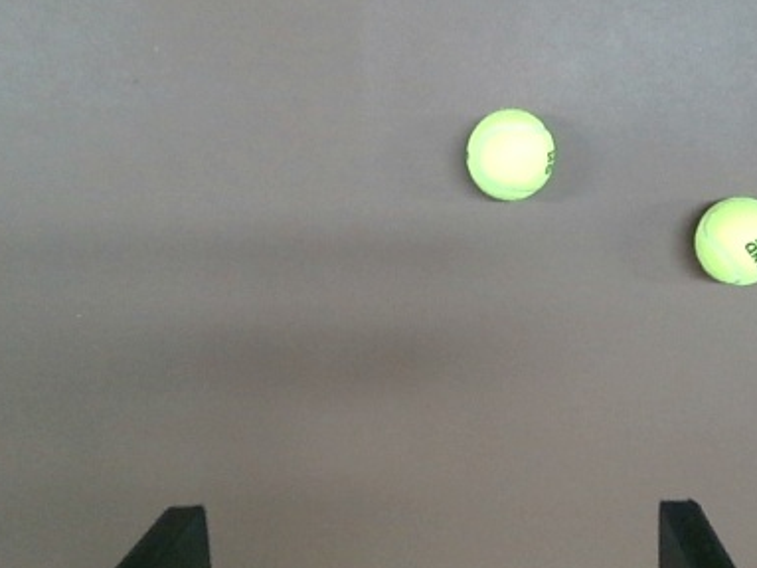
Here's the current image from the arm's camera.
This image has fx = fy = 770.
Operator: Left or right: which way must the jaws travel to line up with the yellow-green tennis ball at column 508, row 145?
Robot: It's right for the yellow-green tennis ball at column 508, row 145.
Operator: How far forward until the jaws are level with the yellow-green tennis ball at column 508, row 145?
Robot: I'd say 41.2 centimeters.
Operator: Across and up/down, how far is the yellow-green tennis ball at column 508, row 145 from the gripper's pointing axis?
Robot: It's 3.2 centimeters to the right and 8.0 centimeters up.
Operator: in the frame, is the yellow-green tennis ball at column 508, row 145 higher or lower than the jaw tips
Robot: In the frame, the yellow-green tennis ball at column 508, row 145 appears higher than the jaw tips.
